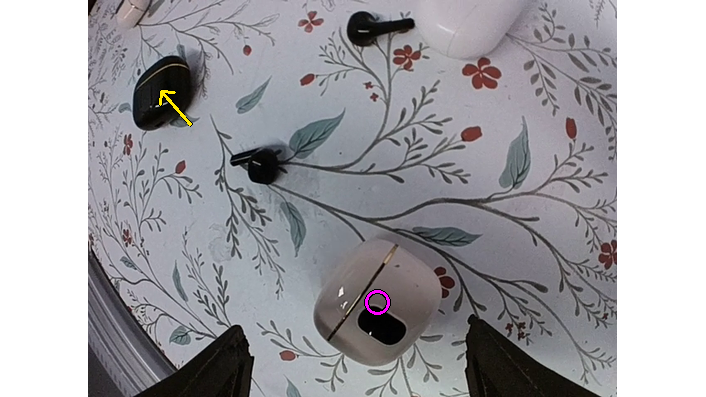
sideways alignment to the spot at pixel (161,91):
left by 12 centimetres
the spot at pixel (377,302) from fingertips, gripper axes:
right by 1 centimetre, up by 1 centimetre, forward by 1 centimetre
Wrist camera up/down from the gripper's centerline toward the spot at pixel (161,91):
up
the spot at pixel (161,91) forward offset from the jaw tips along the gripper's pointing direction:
9 centimetres
